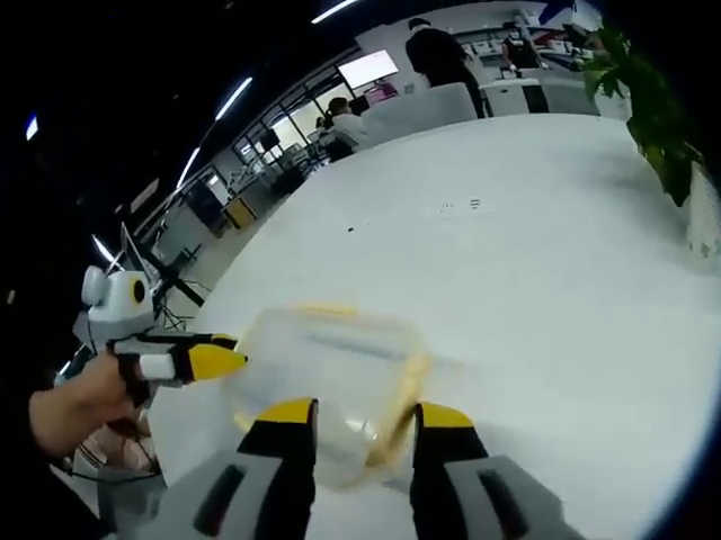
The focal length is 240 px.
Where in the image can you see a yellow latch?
(397, 416)

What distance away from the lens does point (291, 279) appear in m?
0.40

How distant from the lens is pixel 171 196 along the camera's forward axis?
4.05 metres

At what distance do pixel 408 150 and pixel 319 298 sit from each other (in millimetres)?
544

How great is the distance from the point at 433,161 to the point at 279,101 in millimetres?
5651

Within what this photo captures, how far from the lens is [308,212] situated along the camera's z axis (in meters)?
0.61

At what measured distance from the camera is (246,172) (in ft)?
14.13

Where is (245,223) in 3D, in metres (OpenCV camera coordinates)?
(-2.472, -1.372, 4.460)

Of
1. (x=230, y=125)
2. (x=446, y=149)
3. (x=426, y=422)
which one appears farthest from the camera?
(x=230, y=125)

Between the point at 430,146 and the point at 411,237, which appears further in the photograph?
the point at 430,146

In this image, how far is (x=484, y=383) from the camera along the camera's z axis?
15.2 cm

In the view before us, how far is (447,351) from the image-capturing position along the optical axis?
18.5cm

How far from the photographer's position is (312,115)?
4206mm

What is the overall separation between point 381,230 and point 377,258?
0.07 meters

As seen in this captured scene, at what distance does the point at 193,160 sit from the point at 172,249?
222.0cm

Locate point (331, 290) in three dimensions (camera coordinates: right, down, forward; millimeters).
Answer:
(-40, 4, 319)

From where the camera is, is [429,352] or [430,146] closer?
[429,352]

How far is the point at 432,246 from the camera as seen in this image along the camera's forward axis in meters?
0.28

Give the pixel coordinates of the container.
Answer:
(327,378)
